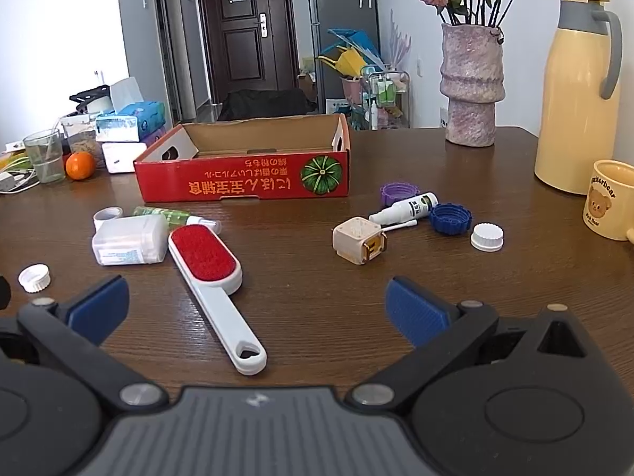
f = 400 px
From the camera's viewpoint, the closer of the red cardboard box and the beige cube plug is the beige cube plug.
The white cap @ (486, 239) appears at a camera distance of 39.0 centimetres.
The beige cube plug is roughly 5.5 centimetres across.
